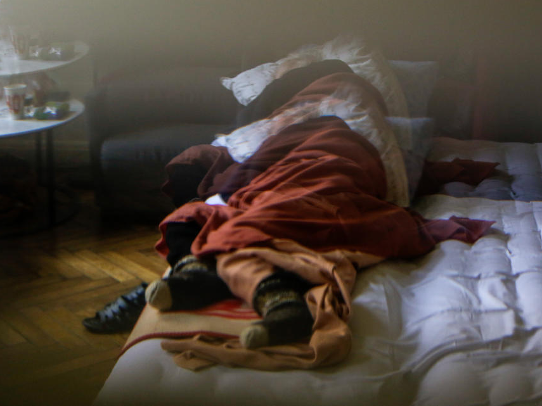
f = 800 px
estimated 3D distance, the wool sock at (187, 286) to the black sneaker at (118, 313) = 0.25 meters
the black sneaker at (118, 313) depth from viewpoint = 2.51 meters
the dark sock at (279, 312) distance to camera = 2.47 meters
spatial distance pixel (80, 119) to pixel (322, 224) = 0.90 meters
depth order pixel (286, 264) vs pixel (80, 119) - farther = pixel (286, 264)
camera depth of the wool sock at (187, 286) = 2.64 meters
pixel (322, 224) camera range = 2.68 meters
